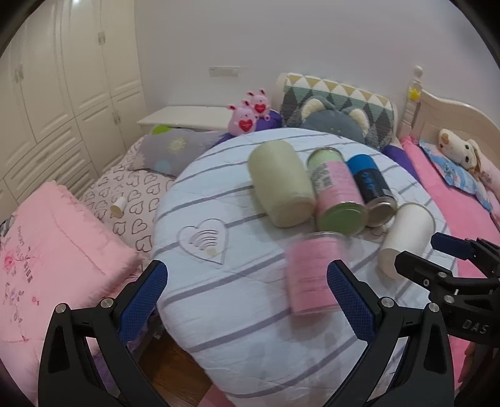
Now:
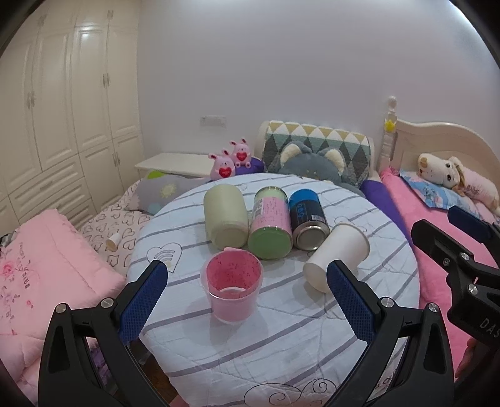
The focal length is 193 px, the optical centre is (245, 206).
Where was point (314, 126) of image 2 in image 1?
[336, 83]
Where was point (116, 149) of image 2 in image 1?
[115, 107]
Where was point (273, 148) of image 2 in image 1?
[293, 101]
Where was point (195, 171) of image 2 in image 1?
[204, 124]
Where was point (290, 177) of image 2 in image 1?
[328, 136]
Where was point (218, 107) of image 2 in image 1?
[229, 57]
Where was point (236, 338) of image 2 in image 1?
[319, 345]
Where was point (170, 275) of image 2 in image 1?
[217, 268]
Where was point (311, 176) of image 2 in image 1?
[335, 134]
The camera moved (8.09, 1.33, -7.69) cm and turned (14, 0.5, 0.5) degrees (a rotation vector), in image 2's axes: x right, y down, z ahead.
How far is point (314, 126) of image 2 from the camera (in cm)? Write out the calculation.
Same point in image 1: (336, 83)
Lens distortion: too large to triangulate
Depth by eye ≈ 109.5 cm
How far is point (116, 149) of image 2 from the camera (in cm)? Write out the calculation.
Same point in image 1: (115, 107)
Lens distortion: too large to triangulate
Depth by eye ≈ 151.6 cm
